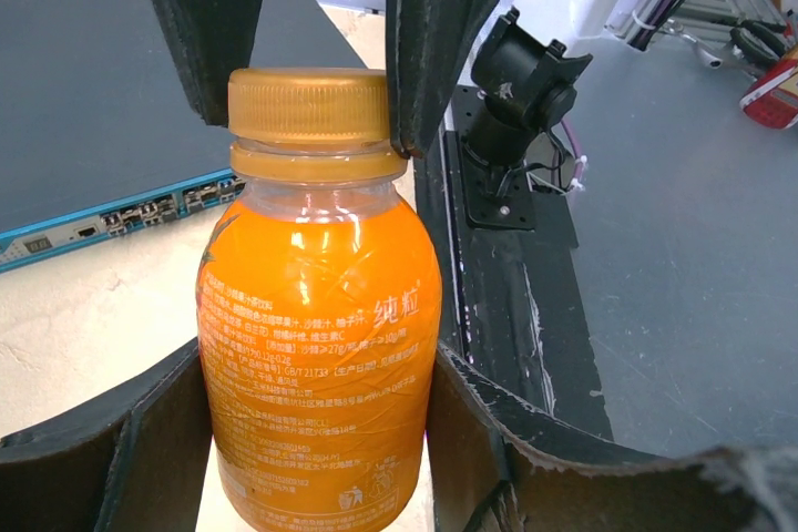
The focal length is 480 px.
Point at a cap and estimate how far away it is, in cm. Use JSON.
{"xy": [309, 110], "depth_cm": 8.7}
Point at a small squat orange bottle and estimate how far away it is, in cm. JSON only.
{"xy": [318, 282], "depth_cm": 9.6}
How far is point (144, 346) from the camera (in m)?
0.36
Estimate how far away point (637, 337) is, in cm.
42.8
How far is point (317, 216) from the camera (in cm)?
9.8
